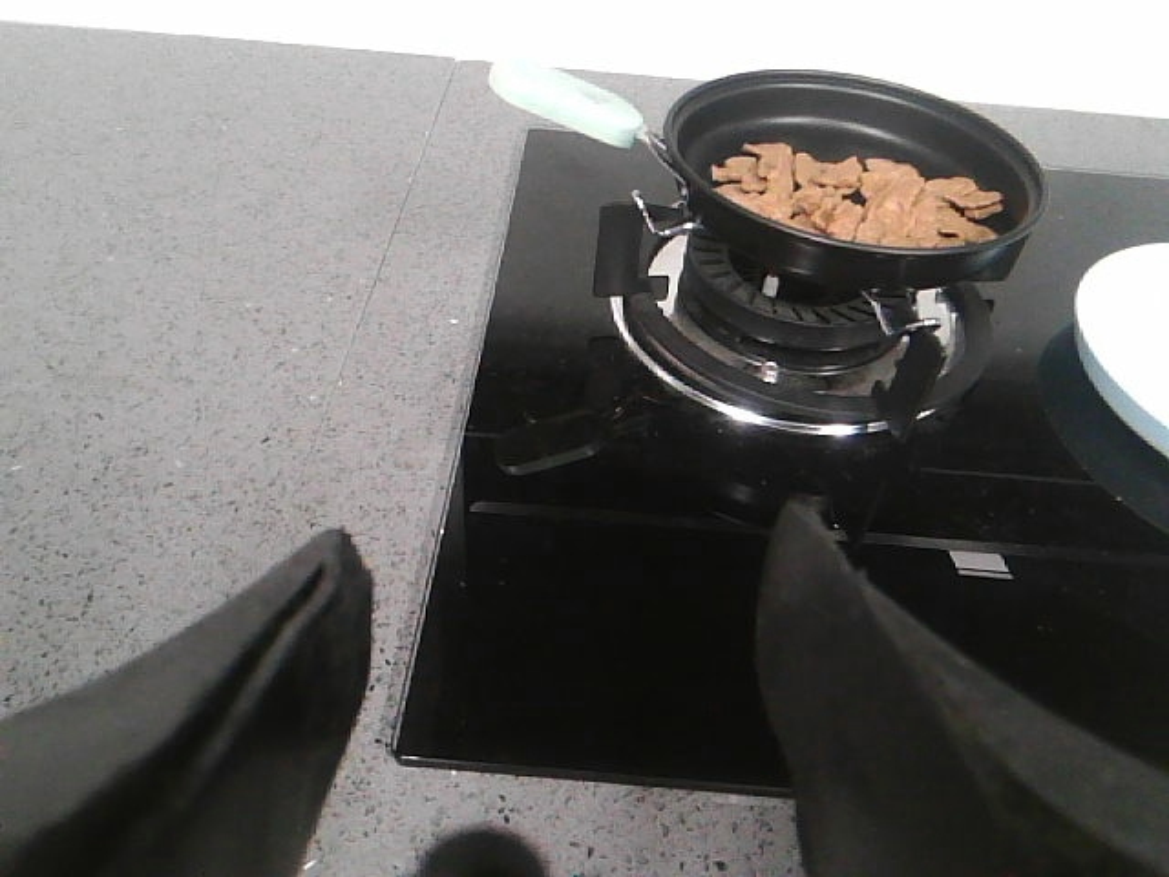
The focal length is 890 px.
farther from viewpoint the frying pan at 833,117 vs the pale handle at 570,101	The frying pan.
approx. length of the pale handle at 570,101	6.3 centimeters.
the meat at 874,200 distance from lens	39.4 centimeters.
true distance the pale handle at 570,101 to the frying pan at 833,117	16.9 centimeters.
